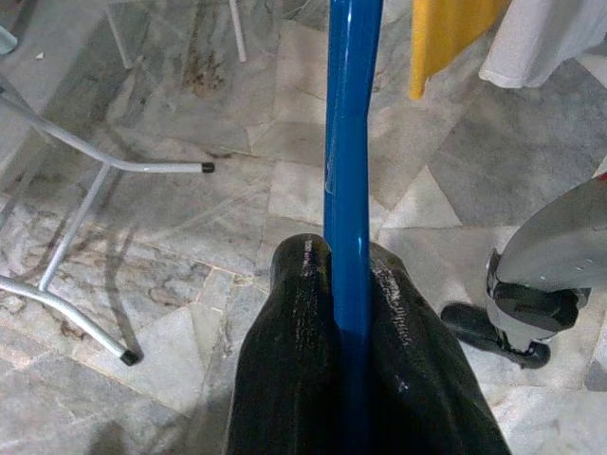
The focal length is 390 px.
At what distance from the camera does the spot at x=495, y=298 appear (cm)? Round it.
42 cm
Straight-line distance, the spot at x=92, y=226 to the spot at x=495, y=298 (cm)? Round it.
96 cm
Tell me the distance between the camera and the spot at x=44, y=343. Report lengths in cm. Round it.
90 cm
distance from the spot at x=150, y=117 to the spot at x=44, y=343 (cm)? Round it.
64 cm
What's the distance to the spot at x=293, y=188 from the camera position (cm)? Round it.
92 cm
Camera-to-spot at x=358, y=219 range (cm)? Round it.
7 cm
